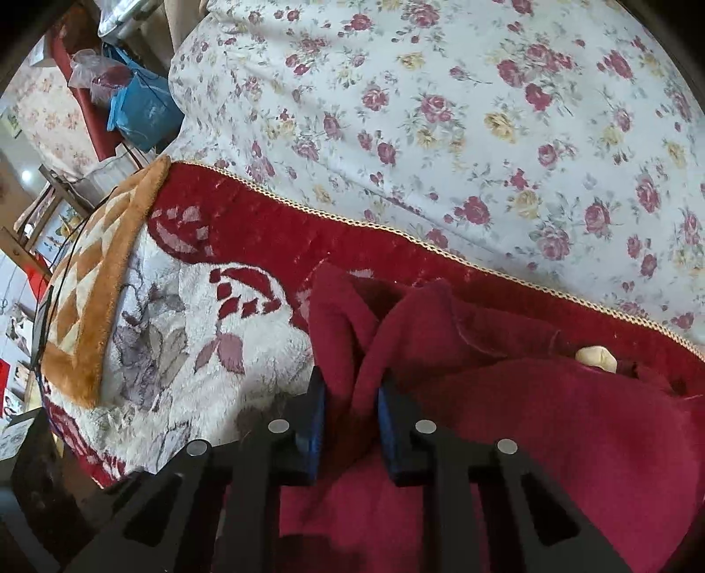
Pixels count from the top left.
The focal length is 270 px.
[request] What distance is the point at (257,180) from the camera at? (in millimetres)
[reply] about 344 mm
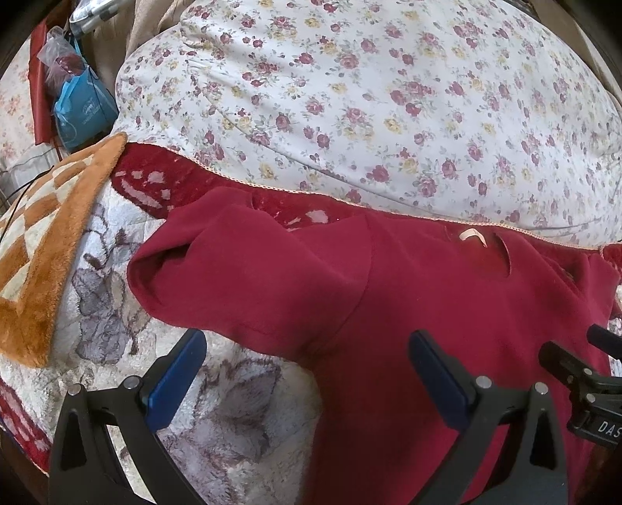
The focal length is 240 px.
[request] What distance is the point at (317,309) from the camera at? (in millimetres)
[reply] about 165 mm
